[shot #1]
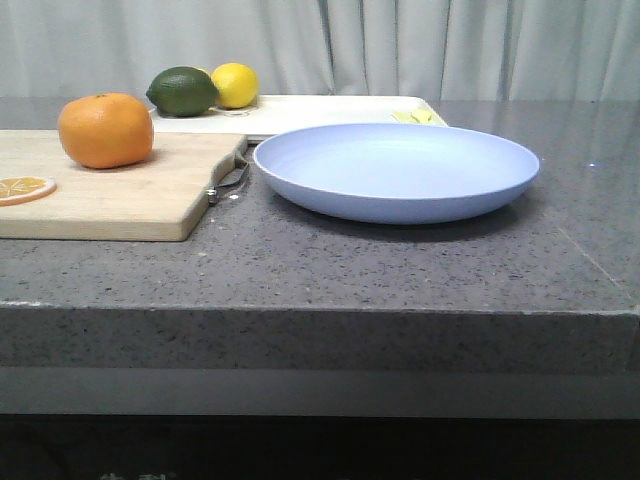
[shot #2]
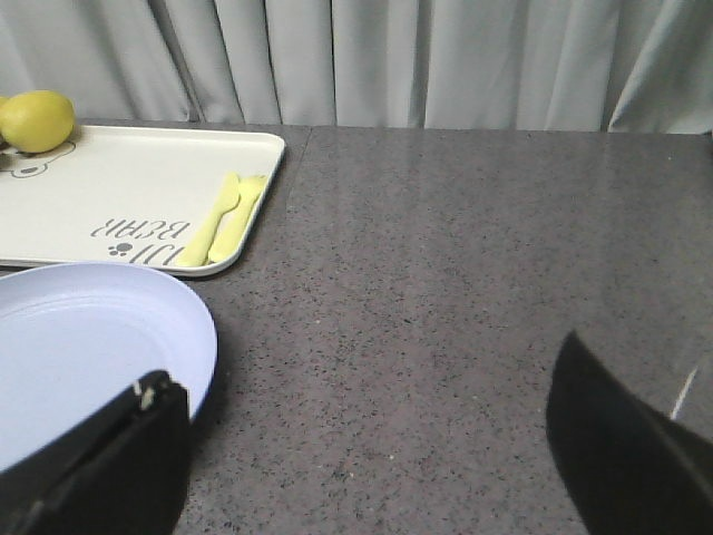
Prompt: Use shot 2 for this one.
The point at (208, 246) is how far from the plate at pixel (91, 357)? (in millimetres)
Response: 136 millimeters.

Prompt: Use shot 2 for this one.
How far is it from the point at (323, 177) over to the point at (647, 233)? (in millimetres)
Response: 322 millimeters.

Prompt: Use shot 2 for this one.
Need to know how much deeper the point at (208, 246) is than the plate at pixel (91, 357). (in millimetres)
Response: 97 millimeters.

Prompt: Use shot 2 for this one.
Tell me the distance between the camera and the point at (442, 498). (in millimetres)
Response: 301 millimeters.

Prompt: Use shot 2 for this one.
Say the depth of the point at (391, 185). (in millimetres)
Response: 583 millimeters.

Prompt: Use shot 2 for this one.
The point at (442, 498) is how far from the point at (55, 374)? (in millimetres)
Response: 265 millimeters.

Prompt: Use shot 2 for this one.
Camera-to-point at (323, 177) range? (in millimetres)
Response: 598 millimeters.

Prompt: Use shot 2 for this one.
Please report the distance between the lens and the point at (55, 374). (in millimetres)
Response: 374 millimeters.

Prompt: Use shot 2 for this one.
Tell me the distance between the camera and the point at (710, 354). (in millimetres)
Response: 386 millimeters.

